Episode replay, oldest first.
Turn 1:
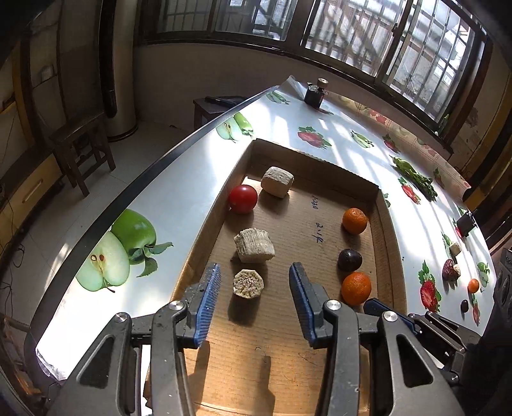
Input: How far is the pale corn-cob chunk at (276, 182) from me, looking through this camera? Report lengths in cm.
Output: 22
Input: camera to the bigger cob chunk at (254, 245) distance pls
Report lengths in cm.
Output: 16
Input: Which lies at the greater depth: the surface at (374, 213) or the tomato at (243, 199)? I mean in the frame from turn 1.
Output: surface at (374, 213)
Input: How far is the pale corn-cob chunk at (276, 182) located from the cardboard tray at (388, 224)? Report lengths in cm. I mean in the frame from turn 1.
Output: 16
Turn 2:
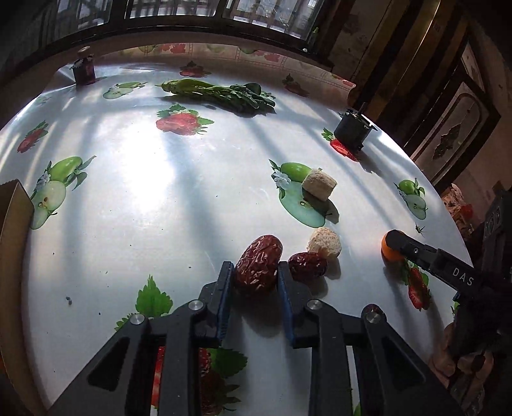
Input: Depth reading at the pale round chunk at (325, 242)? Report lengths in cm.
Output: 15
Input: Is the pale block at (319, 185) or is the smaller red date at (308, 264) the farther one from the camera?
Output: pale block
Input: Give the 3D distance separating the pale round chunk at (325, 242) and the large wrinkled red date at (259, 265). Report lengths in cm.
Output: 6
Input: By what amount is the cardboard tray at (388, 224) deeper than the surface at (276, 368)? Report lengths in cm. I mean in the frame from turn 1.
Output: 9
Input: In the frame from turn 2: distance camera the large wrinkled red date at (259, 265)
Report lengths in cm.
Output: 11
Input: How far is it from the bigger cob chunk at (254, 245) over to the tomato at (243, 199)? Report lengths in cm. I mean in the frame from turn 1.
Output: 6
